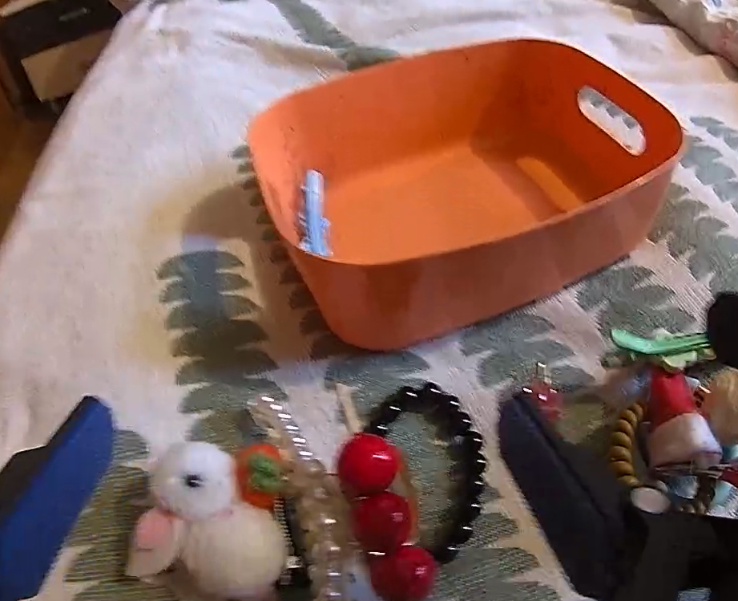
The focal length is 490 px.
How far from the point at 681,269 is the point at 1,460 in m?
0.356

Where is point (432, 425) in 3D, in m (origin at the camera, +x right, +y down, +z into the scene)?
(0.027, 0.051, 0.198)

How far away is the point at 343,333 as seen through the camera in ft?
0.688

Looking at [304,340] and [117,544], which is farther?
[304,340]

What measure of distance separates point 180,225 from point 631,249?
0.247 m

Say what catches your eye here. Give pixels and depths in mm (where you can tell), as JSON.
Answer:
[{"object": "white bunny clip", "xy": [212, 521], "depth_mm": 140}, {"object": "pearl clip", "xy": [321, 550], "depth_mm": 138}, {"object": "black bead bracelet", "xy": [461, 457]}, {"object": "light blue hair clip", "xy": [315, 219], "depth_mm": 267}, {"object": "orange bin", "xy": [462, 291], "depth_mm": 187}, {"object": "red three-bead stick", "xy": [386, 513], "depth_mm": 133}]

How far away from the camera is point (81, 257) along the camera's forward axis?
0.264 metres

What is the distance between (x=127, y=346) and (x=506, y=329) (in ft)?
0.592

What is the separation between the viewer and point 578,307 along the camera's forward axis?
8.78 inches

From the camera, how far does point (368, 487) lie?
13.8 centimetres

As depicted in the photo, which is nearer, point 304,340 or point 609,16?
point 304,340

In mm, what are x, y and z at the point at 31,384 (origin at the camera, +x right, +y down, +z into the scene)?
(-173, 48, 212)

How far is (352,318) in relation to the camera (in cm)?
19.3

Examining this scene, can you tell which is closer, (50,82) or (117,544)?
(117,544)

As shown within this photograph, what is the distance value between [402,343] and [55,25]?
153.6 cm

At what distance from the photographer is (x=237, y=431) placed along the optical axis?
7.51 inches

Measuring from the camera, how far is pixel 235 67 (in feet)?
1.354

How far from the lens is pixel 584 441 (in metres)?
0.186
